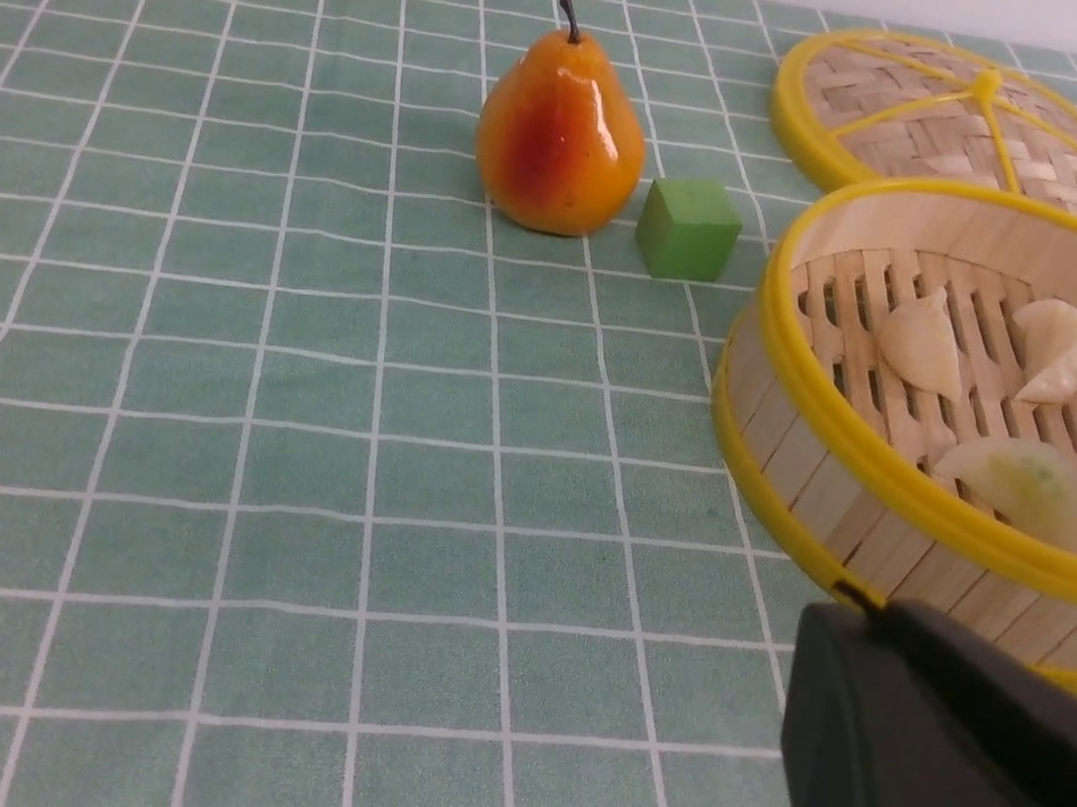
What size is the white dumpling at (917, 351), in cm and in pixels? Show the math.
Actual size ≈ 4.0 cm
Edge pixels: (908, 300), (925, 391)
Apparent size = √((925 - 908)² + (391 - 300)²) = 93 px
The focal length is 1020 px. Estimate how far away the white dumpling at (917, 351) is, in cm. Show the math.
Distance = focal length · actual size / apparent size = 1020 · 4.0 / 93 = 43.9 cm
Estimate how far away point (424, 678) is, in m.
0.328
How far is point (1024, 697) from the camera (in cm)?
9.5
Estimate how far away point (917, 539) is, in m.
0.343
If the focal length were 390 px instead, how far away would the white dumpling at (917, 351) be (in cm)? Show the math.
Distance = focal length · actual size / apparent size = 390 · 4.0 / 93 = 16.8 cm
